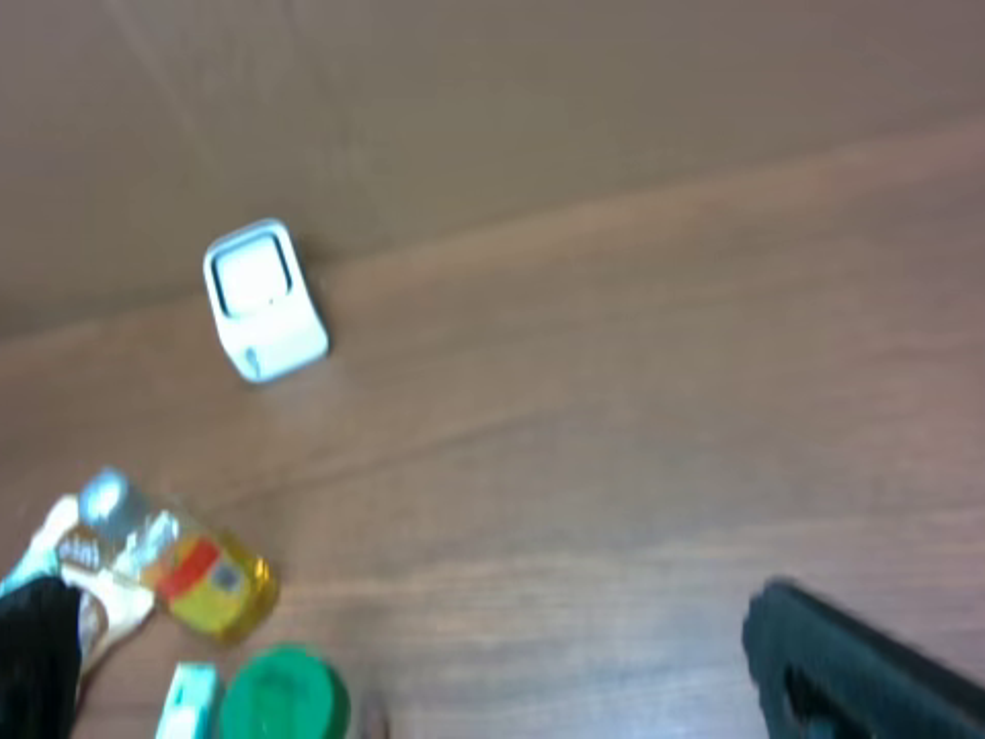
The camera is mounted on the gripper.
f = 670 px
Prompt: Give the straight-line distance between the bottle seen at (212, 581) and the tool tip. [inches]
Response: roughly 14.5 inches

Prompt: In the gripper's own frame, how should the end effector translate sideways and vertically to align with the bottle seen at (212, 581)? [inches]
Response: left: 5.5 inches; down: 9.0 inches

